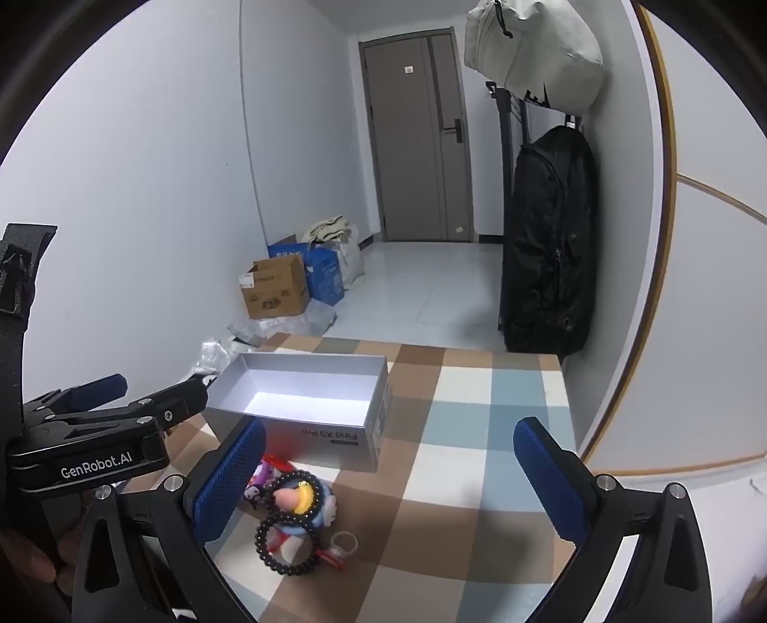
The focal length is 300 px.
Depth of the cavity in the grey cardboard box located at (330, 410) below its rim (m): 0.060
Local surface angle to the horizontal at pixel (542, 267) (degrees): 87
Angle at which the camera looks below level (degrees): 25
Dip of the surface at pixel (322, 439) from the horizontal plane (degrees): 90
